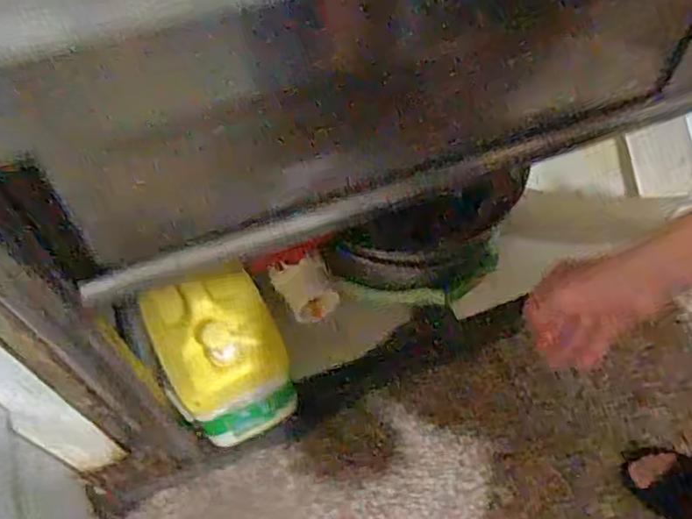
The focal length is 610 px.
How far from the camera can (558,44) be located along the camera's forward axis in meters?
0.457

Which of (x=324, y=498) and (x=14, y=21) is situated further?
(x=324, y=498)

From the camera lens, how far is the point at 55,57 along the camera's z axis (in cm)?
33.2

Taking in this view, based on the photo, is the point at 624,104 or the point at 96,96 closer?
the point at 96,96

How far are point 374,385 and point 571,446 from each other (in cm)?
30.7

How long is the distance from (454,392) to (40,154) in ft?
2.411

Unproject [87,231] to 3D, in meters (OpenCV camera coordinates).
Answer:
(-0.182, -0.020, 0.426)

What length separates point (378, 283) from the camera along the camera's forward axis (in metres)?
0.820

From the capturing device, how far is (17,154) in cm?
37.4

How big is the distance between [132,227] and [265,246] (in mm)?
104

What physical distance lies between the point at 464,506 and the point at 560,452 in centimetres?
16.7

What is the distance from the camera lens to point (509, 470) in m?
0.909

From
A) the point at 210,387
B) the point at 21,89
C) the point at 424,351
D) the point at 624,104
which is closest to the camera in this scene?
the point at 21,89

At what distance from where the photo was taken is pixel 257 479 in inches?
35.44

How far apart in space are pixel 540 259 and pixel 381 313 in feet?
0.886

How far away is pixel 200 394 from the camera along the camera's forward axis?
65.2 cm

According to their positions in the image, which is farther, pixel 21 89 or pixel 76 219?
pixel 76 219

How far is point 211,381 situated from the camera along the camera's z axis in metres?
0.648

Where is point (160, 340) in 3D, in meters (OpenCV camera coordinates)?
(-0.216, 0.094, 0.704)

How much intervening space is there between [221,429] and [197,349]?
0.543ft

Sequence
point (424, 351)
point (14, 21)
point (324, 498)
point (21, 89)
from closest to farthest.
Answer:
point (14, 21)
point (21, 89)
point (324, 498)
point (424, 351)

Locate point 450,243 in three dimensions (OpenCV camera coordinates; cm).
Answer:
(13.7, -2.1, 80.0)

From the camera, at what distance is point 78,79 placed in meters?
0.349
